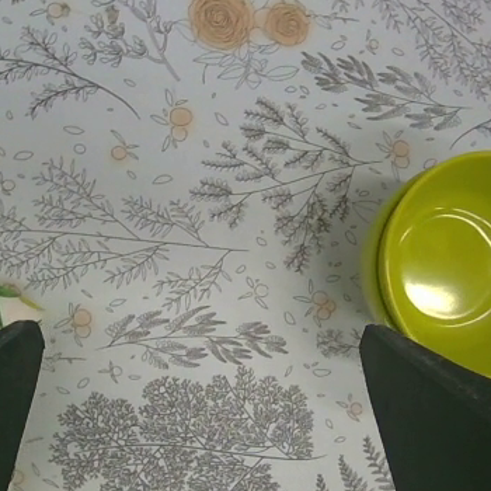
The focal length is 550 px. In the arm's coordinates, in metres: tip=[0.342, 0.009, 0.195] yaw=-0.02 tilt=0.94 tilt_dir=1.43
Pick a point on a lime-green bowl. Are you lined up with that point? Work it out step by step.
Lime-green bowl: at (488, 257)
Where the gripper would land if it went straight down: (152, 315)
Gap right in the image ≈ 0.187 m
Gap up in the image ≈ 0.035 m
Image right, in the arm's axes = (cos(yaw), sin(yaw)) = (cos(-0.02), sin(-0.02)) = (1.000, -0.020)
Image up, in the arm's axes = (-sin(yaw), cos(yaw)) = (0.020, 1.000)
Move = gap right * image right + gap up * image up = 0.187 * (1.000, -0.020) + 0.035 * (0.020, 1.000) = (0.188, 0.031) m
Goal = tip + move = (0.342, 0.009) + (0.188, 0.031) = (0.530, 0.040) m
Length of the move = sqrt(0.188^2 + 0.031^2) = 0.191 m
Lined up (within 0.02 m)? 0.191 >= 0.02, so no
